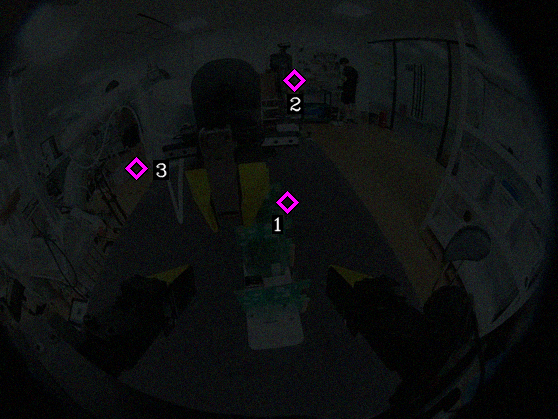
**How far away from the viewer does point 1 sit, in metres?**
0.46

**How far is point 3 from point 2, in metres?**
3.26

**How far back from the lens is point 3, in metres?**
2.61

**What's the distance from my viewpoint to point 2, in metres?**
2.84

